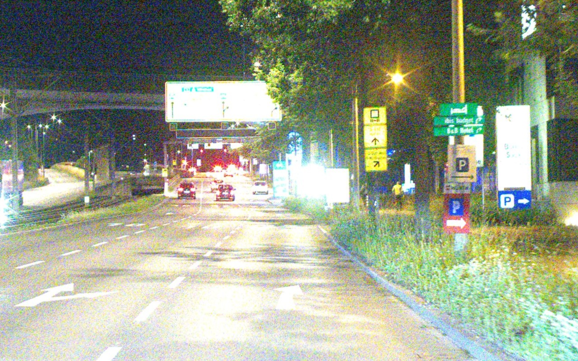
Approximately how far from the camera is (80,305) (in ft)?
65.6

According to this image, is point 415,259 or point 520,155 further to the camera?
point 520,155

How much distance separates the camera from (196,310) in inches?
773

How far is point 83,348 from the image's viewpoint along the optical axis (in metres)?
15.1

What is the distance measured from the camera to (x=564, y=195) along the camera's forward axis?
2912 inches

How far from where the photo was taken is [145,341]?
1562cm

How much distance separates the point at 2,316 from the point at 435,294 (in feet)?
19.5

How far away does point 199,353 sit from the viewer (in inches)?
574

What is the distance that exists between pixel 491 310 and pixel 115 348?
460cm

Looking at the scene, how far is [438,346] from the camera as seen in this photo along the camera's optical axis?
15552 mm

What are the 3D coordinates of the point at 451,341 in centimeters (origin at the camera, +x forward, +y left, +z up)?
(1603, -167, -164)

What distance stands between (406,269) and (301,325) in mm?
7938

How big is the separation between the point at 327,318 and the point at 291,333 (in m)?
1.89

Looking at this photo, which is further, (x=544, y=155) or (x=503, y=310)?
(x=544, y=155)

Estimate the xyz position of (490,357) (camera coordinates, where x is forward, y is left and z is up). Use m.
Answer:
(14.08, -1.81, -1.59)

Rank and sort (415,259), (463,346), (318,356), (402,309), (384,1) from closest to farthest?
(318,356) < (463,346) < (402,309) < (415,259) < (384,1)

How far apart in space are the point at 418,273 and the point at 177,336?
28.5 feet

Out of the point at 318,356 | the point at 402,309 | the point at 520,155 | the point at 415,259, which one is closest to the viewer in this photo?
the point at 318,356

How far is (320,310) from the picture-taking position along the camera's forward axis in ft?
65.4

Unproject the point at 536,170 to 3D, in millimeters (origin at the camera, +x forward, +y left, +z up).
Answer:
(73558, -11619, 485)

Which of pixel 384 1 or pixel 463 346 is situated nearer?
pixel 463 346

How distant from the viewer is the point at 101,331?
16.6 metres

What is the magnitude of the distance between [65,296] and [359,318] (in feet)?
16.4
